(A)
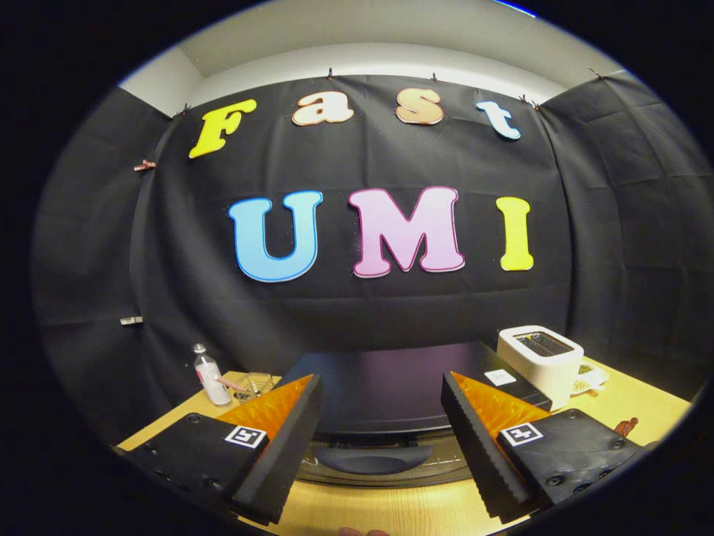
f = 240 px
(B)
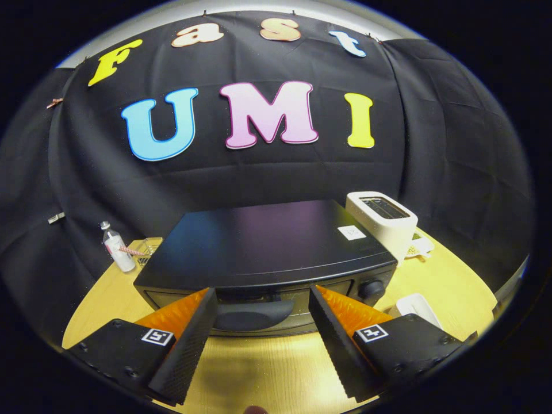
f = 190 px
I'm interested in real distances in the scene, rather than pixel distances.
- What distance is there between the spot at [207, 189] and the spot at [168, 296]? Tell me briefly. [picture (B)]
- Approximately 57.4 cm.
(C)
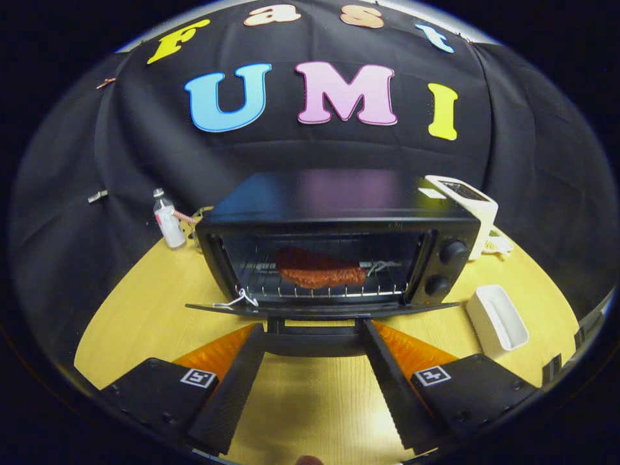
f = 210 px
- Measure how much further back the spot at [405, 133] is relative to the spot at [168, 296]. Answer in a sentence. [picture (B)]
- It's 66.7 cm farther away.
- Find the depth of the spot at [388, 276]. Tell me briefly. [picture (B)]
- Roughly 19.8 cm.
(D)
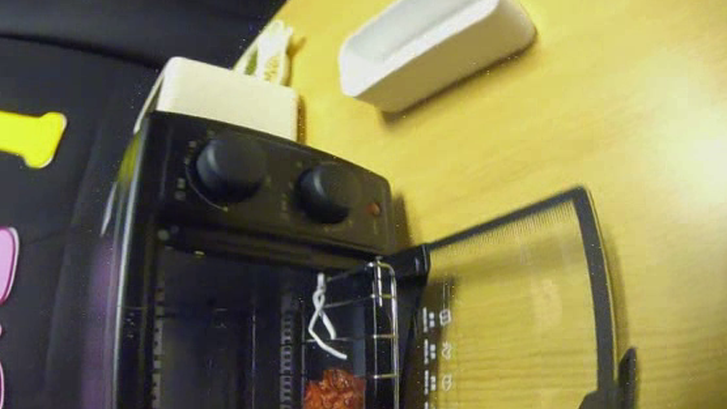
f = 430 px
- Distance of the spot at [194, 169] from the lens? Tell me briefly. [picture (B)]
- Approximately 65.3 cm.
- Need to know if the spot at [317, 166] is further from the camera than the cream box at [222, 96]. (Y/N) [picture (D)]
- N
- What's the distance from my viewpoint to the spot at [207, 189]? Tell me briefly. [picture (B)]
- 69.2 cm or so.
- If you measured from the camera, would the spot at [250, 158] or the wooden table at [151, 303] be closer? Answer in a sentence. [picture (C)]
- The wooden table at [151, 303] is the nearer one.
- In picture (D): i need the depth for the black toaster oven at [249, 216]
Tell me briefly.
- Roughly 20.2 cm from the viewpoint.
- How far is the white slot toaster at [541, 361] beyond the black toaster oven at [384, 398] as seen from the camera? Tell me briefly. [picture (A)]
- Looks like 5.4 cm.
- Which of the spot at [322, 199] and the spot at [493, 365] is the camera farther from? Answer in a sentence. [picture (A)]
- I think the spot at [322, 199].
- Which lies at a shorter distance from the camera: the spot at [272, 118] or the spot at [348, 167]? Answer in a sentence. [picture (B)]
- The spot at [272, 118] is closer.
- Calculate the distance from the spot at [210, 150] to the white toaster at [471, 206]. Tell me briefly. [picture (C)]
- Roughly 80.7 cm.
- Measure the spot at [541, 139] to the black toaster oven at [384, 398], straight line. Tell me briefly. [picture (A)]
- About 144.1 cm.
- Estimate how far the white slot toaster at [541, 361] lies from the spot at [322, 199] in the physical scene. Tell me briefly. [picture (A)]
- approx 76.6 cm
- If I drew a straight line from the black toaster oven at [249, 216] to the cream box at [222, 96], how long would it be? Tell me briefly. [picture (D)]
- Somewhere around 24.8 cm.
